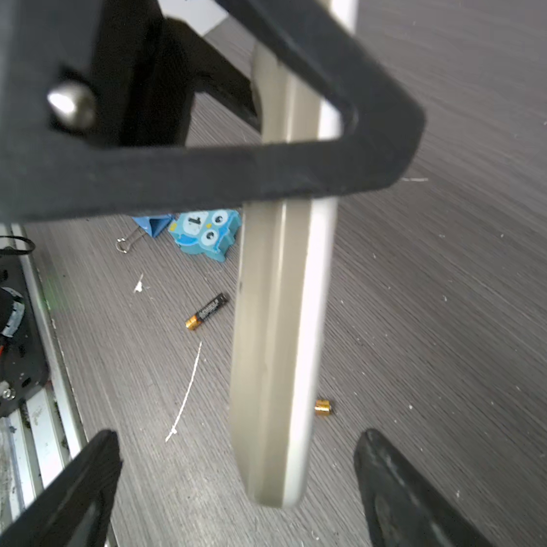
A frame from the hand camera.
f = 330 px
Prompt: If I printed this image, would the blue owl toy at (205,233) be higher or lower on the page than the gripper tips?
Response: higher

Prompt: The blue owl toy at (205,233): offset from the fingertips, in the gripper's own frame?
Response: left by 3.1 centimetres; down by 4.0 centimetres; forward by 24.4 centimetres

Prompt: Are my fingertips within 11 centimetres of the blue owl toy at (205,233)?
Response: nope

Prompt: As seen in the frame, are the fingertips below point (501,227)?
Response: yep

